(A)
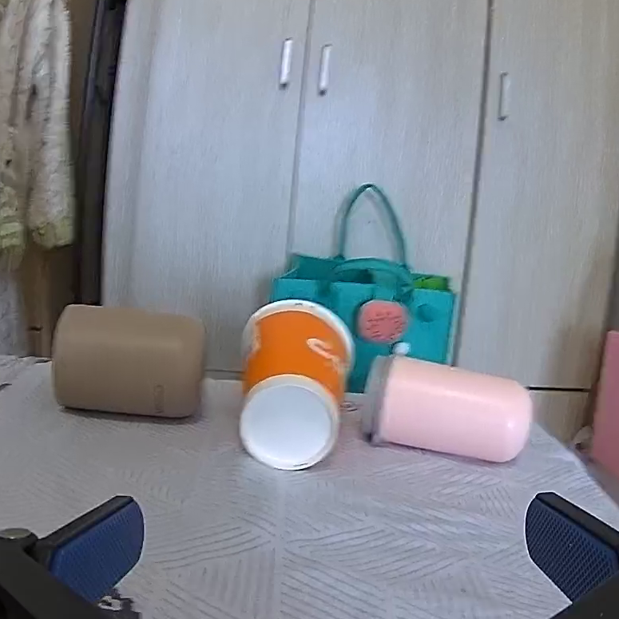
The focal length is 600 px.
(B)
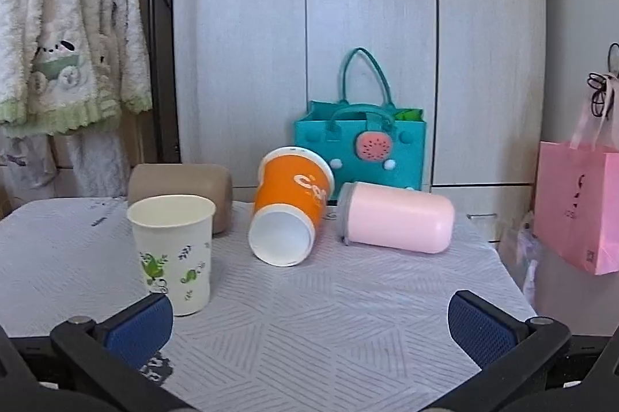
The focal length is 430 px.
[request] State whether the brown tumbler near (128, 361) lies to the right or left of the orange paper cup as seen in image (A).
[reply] left
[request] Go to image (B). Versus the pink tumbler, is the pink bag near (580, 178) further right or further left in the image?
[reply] right
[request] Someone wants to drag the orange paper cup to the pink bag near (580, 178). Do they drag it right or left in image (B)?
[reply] right
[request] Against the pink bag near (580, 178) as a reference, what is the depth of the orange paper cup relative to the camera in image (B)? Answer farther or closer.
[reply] closer
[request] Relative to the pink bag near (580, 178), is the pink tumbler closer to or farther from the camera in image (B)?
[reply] closer
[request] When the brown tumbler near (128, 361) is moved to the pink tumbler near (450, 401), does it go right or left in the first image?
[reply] right
